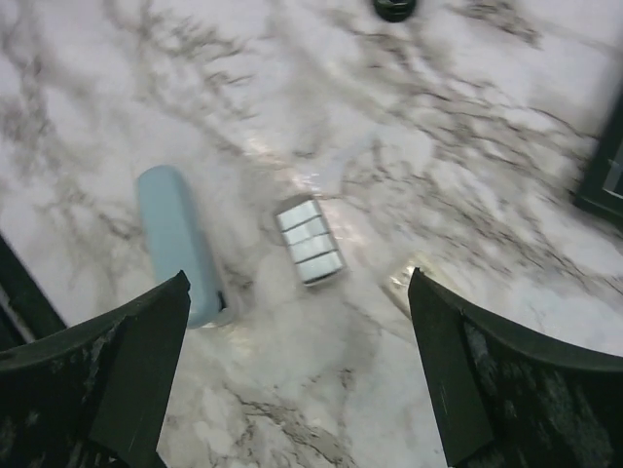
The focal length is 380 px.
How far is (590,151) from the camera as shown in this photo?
0.820ft

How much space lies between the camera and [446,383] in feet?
0.360

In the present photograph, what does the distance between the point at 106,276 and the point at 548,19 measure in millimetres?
363

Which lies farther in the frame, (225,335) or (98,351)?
(225,335)

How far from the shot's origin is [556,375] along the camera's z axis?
6.0 cm

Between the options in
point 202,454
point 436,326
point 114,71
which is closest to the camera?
point 436,326

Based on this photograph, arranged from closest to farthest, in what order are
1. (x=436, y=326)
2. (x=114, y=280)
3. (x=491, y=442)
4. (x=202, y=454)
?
1. (x=491, y=442)
2. (x=436, y=326)
3. (x=202, y=454)
4. (x=114, y=280)

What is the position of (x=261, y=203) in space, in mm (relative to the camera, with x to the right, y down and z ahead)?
(-37, -23, 266)

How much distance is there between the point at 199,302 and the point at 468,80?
233mm

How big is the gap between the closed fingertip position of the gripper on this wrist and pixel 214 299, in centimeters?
8.6

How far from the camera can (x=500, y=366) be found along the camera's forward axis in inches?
3.07

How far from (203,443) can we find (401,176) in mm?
216

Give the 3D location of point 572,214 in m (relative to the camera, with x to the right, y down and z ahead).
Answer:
(0.167, -0.014, 0.244)

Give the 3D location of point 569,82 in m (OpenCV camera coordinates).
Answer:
(0.176, -0.106, 0.260)

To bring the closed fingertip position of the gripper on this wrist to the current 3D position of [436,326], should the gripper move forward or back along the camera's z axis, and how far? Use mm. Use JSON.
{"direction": "back", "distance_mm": 31}

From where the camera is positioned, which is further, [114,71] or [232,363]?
[114,71]

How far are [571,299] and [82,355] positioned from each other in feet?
0.855

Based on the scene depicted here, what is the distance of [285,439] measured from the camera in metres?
0.237

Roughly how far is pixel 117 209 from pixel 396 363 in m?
0.222

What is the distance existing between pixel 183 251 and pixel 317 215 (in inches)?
3.47

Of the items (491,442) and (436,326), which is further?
(436,326)

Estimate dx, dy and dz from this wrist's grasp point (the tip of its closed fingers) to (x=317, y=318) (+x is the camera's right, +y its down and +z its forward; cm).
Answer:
(0.8, 3.4, 9.9)

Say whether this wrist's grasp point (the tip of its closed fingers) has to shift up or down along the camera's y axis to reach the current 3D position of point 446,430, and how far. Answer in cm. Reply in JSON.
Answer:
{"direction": "down", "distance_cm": 3.7}

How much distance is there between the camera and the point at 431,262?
0.248 m

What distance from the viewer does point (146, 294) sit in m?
0.124

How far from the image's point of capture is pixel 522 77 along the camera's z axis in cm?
26.4

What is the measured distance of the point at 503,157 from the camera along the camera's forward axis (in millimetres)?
255
